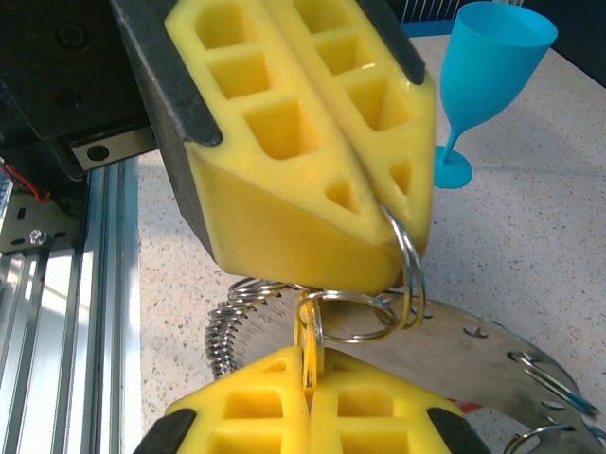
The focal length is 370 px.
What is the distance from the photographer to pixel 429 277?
1.136 ft

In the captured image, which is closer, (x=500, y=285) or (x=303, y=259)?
(x=303, y=259)

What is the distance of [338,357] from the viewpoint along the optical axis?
8.3 cm

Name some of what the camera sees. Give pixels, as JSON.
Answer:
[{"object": "flat metal disc", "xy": [473, 364]}, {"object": "yellow-headed key", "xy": [307, 333]}, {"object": "coiled grey chain", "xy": [225, 331]}]

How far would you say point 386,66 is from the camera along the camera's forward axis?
72 millimetres

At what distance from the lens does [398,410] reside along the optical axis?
6.4cm

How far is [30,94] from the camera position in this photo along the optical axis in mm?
84

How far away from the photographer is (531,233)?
1.270 ft

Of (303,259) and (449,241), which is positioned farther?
(449,241)

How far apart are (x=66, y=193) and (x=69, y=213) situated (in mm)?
25

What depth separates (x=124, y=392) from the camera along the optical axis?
272mm

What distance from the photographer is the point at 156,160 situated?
0.420 metres

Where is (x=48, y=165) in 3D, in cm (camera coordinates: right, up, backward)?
(-23.7, 6.1, -34.0)

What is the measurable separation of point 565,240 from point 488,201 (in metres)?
0.085

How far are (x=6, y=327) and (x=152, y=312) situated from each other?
0.113 meters

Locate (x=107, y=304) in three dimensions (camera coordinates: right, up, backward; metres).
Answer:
(-0.168, -0.063, -0.314)

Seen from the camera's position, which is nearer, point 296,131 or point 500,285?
point 296,131

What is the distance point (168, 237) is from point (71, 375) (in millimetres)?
137
